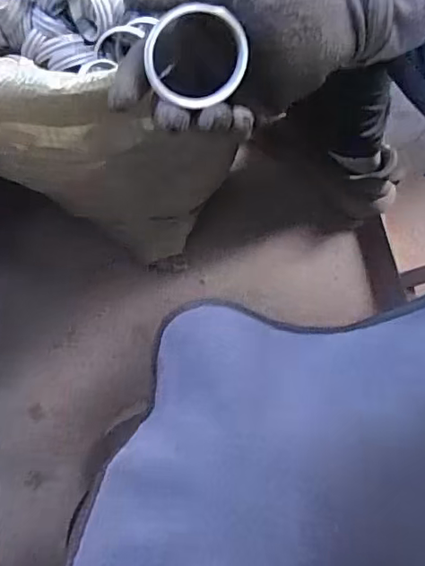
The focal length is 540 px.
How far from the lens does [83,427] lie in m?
0.793

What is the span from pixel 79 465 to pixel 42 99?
0.584 m

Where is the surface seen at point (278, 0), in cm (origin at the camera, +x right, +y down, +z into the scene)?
(3.7, -16.1, 28.8)

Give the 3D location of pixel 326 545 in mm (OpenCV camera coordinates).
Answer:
(53, 120, 280)

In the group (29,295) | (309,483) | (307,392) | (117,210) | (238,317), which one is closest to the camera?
(309,483)

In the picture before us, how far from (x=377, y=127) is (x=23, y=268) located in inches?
20.61

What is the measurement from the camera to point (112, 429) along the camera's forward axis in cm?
73.0

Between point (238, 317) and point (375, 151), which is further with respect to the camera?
point (375, 151)

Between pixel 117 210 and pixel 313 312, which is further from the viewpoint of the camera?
pixel 313 312

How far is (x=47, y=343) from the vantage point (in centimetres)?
79.4

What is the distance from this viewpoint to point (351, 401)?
31.1cm

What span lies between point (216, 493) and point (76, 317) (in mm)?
557

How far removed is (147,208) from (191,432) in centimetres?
46.5

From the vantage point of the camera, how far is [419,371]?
0.328 m

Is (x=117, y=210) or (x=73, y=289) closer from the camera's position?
(x=117, y=210)

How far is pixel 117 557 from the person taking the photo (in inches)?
11.76

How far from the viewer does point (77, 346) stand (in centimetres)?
80.3

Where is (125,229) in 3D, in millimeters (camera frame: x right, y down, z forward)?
(-123, -81, 748)

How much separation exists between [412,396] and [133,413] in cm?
48.8

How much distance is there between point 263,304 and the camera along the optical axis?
83.0 cm

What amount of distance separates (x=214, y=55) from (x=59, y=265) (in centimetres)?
52.8

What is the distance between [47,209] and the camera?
2.483 feet

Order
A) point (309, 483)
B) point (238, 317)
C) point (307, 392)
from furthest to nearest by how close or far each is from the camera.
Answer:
point (238, 317), point (307, 392), point (309, 483)
